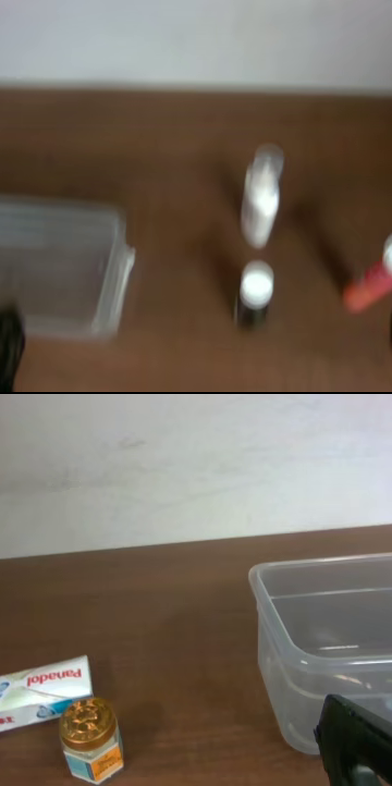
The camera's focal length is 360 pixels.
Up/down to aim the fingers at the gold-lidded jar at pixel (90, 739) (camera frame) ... down
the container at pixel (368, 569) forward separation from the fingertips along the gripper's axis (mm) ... 206
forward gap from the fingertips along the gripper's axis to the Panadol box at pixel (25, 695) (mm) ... 158
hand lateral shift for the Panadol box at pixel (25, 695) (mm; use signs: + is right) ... -106
